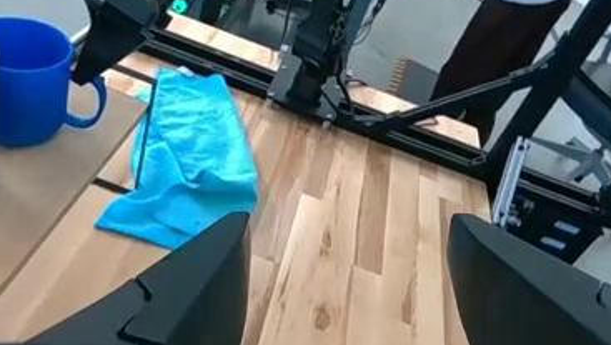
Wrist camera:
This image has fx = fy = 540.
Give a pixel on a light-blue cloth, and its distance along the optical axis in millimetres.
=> 182,159, 756 mm
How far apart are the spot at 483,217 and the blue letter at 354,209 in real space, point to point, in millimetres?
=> I can't find the blue letter in this picture.
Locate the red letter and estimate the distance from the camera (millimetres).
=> I don't see the red letter anywhere in the frame.
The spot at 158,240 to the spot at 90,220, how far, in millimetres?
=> Measured in 3D, the distance from the spot at 158,240 to the spot at 90,220 is 84 mm.
